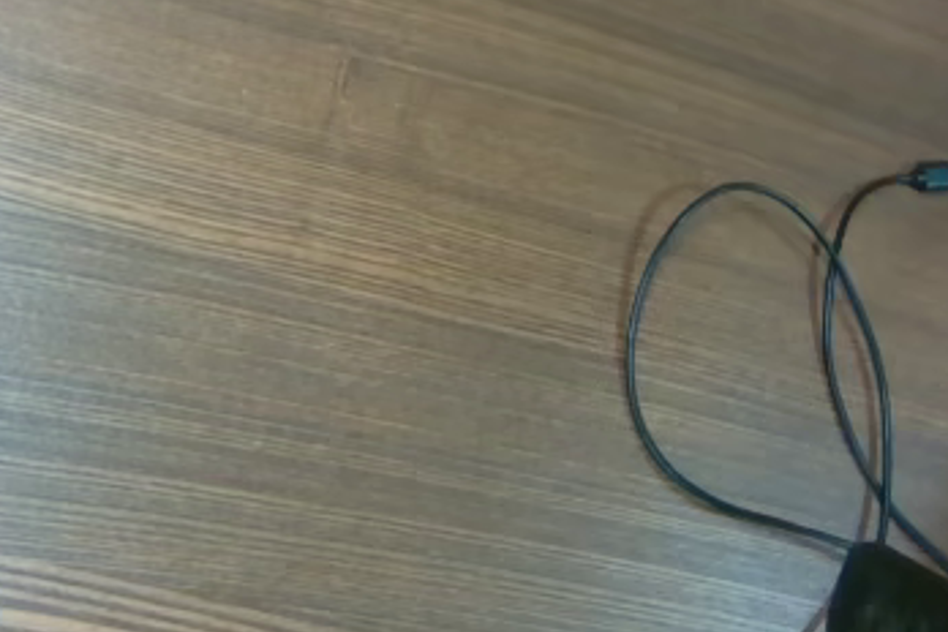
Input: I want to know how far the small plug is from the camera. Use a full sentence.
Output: The small plug sits 44 centimetres from the camera.
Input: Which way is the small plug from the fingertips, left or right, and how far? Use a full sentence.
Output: Centering the tool tip on the small plug calls for a sideways translation of 26 centimetres to the right.
